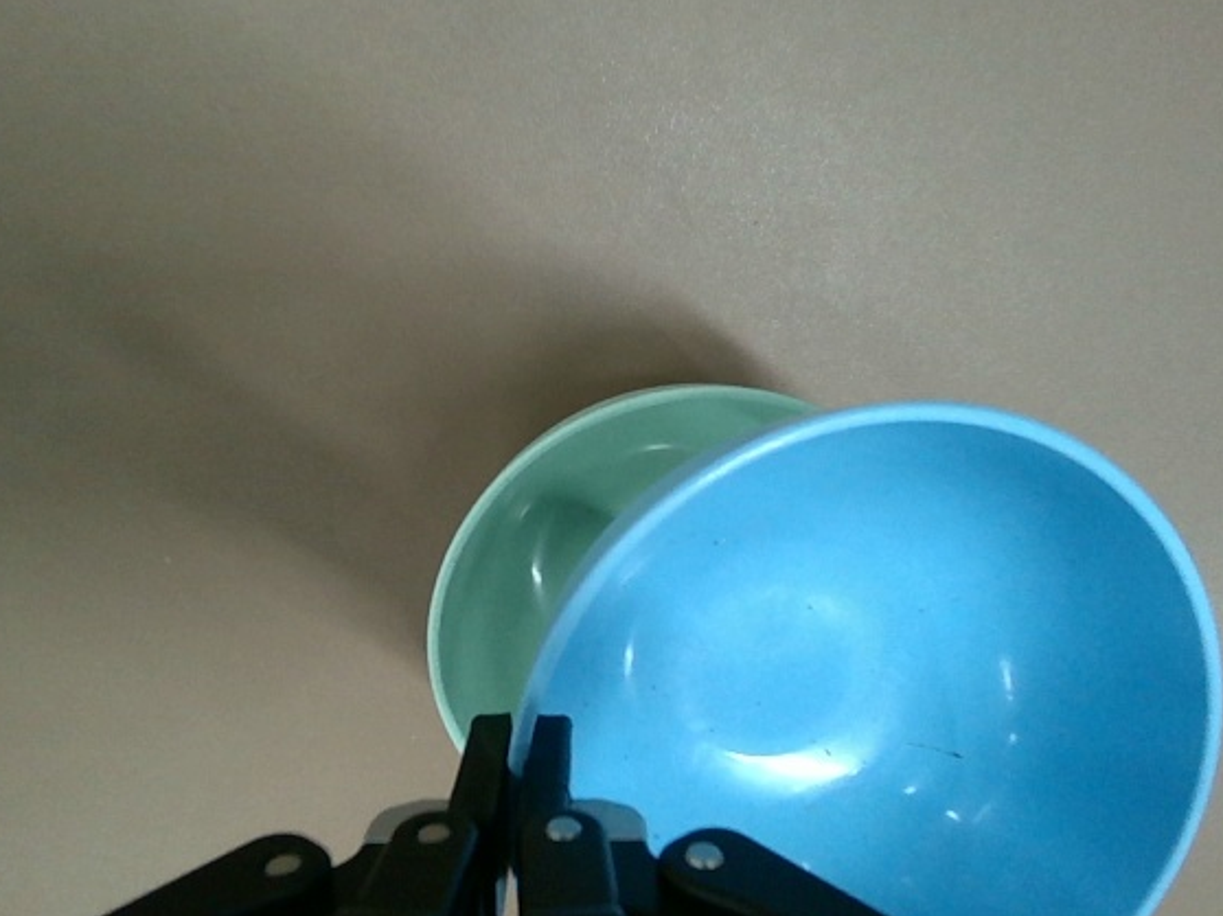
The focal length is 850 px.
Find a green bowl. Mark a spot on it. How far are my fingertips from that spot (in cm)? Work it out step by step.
Where the fingertips would meet: pixel (521, 764), depth ≈ 16.4 cm
Green bowl: pixel (531, 527), depth ≈ 23.8 cm
Forward = object depth − fingertip depth = 23.8 − 16.4 = 7.4 cm
Right of the fingertips ≈ -0.2 cm
Down from the fingertips ≈ -3.9 cm
Total distance = √(forward² + right² + down²) = √(7.4² + (-0.2)² + (-3.9)²) = 8.4 cm
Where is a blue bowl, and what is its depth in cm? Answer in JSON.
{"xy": [897, 643], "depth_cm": 19.0}
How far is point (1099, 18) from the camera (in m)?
0.229
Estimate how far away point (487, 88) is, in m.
0.222
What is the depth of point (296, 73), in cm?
21.8
